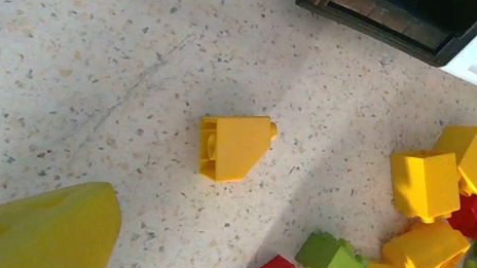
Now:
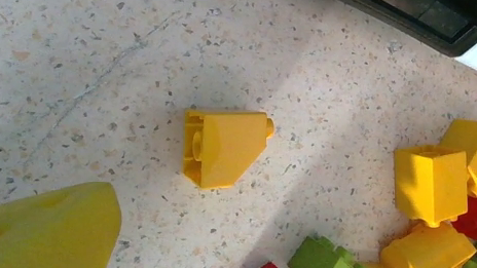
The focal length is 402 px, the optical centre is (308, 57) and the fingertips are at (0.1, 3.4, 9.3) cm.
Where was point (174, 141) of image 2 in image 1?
[191, 144]
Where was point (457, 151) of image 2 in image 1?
[447, 152]
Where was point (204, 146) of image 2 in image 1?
[217, 146]
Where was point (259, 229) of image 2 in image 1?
[268, 225]
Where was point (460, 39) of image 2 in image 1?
[442, 50]
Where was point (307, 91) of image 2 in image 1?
[307, 101]
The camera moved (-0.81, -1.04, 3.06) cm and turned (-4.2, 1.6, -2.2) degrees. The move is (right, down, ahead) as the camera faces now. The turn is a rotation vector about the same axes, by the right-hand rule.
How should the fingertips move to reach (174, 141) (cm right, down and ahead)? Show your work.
Match in image 1: (191, 144)
Lens distortion: small
Corrected for the turn = (191, 144) rotated by (4.2, -1.6, 2.2) degrees = (178, 109)
Shift in y = 109 - 141 = -32 px
Pixels from centre = 109 - 57 = 52 px
Depth = (focal length * move down - pixels from centre * move ahead) / shift = (402 * (-1.04) - 52 * 3.06) / (-32) = (-418.08 - 159.12) / (-32) = -577.2 / (-32) = 18.0 cm
Right of the camera = (x - centre x) * depth / focal length = (174 - 308) * 18.0 / 402 = -6.0 cm
Down from the camera = (y - centre y) * depth / focal length = (141 - 57) * 18.0 / 402 = 3.8 cm
From the fingertips = (right, down, depth) - fingertips = (-6.0, 3.8, 18.0) - (0.1, 3.4, 9.3) = (-6.1, 0.4, 8.7) cm
Between the fingers? no
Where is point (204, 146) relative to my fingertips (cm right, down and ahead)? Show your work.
Match in image 1: (217, 146)
Lens distortion: small
Corrected for the turn = (217, 146) rotated by (4.2, -1.6, 2.2) degrees = (204, 112)
Shift in y = 112 - 146 = -34 px
Pixels from centre = 112 - 57 = 55 px
Depth = (focal length * move down - pixels from centre * move ahead) / shift = (402 * (-1.04) - 55 * 3.06) / (-34) = (-418.08 - 168.3) / (-34) = -586.38 / (-34) = 17.2 cm
Right of the camera = (x - centre x) * depth / focal length = (204 - 308) * 17.2 / 402 = -4.4 cm
Down from the camera = (y - centre y) * depth / focal length = (146 - 57) * 17.2 / 402 = 3.8 cm
From the fingertips = (right, down, depth) - fingertips = (-4.4, 3.8, 17.2) - (0.1, 3.4, 9.3) = (-4.5, 0.4, 7.9) cm
Between the fingers? no
